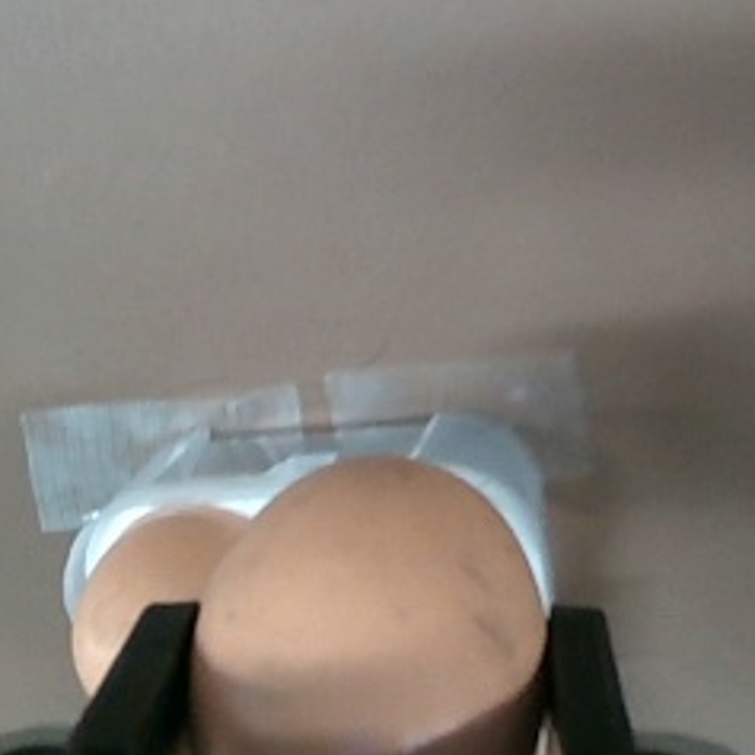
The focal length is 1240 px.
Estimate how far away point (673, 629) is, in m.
0.284
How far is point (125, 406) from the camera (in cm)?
28.3
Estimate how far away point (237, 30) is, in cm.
25.9
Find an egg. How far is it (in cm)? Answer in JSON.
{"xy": [371, 622], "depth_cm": 13.8}
